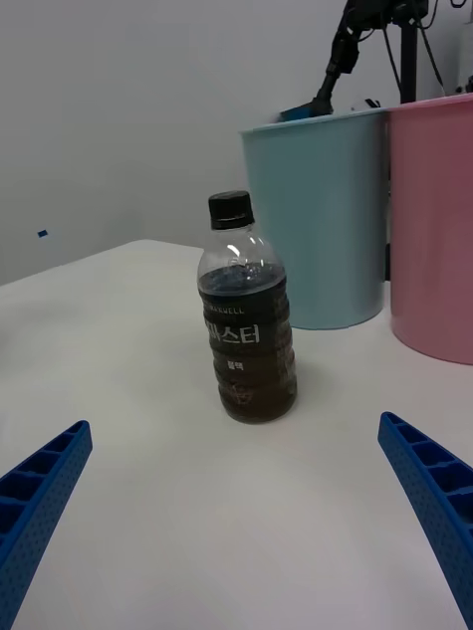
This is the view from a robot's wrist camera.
Query: distance from camera to pixel (147, 463)?
A) 8 cm
B) 31 cm
C) 20 cm
D) 13 cm
Result: B
Query: Between the bottle at (246, 313) and pixel (411, 85), which is further from where the shot was taken?
A) the bottle at (246, 313)
B) pixel (411, 85)
Result: B
Query: If you stretched a string from pixel (82, 170) straight to the bottle at (246, 313), how long would it be?
A) 61 cm
B) 130 cm
Result: B
Query: Please tell me whether pixel (82, 170) or pixel (353, 187) is farther from the camera.
A) pixel (353, 187)
B) pixel (82, 170)
Result: B
